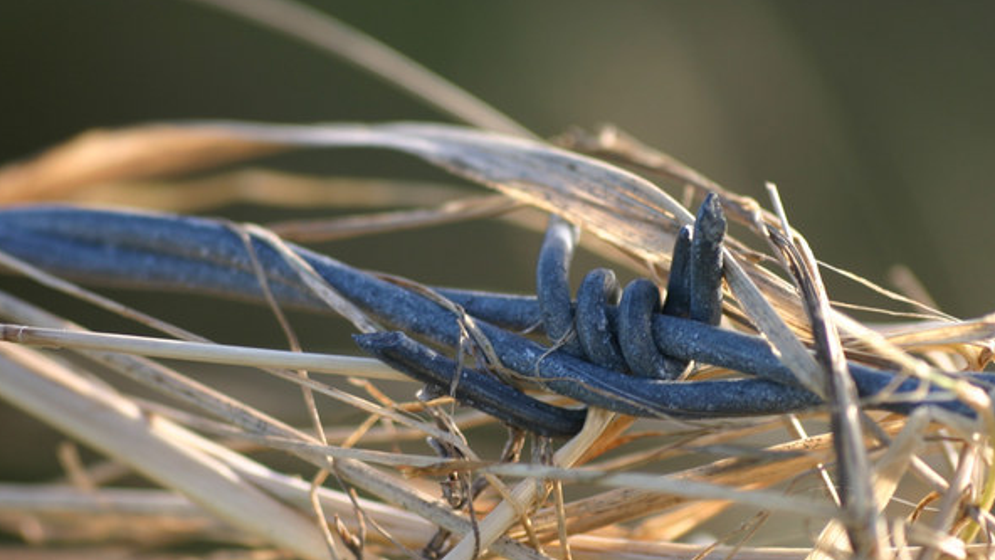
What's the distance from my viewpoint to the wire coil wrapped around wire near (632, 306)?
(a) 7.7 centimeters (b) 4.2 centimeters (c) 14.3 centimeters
a
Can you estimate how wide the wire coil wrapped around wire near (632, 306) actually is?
1.0 centimeters
